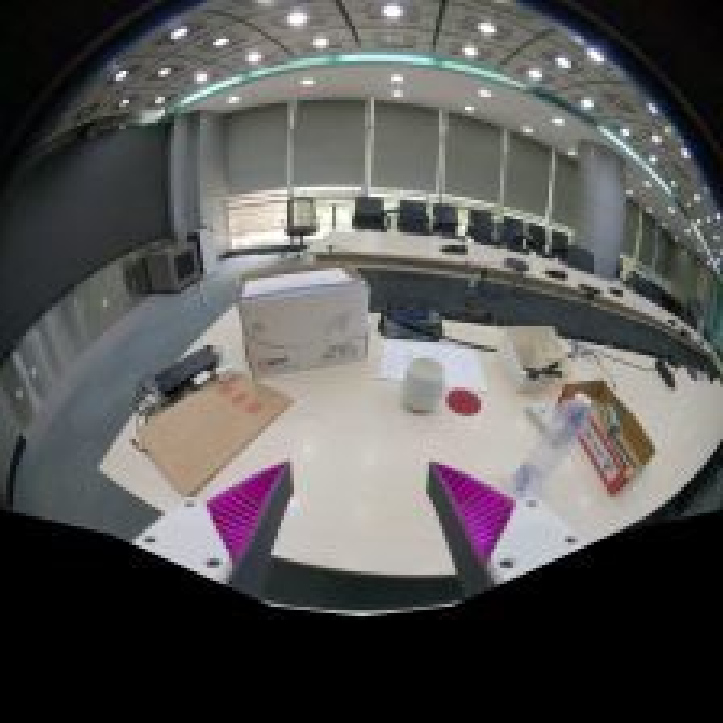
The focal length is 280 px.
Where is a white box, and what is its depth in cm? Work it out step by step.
Position in the image: (305, 317)
Edges: (244, 325), (366, 316)
Span in pixels = √((366 − 244)² + (325 − 316)²) = 122 px
Actual span ≈ 29.9 cm
Depth = focal length × actual span ÷ span in pixels = 280 × 29.9 ÷ 122 = 68.6 cm
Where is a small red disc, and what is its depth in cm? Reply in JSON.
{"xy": [466, 405], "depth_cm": 65.2}
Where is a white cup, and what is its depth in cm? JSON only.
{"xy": [424, 385], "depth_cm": 58.0}
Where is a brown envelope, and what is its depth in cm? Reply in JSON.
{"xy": [214, 427], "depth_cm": 55.3}
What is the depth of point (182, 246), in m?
3.025
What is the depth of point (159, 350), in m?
2.094
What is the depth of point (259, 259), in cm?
434.8
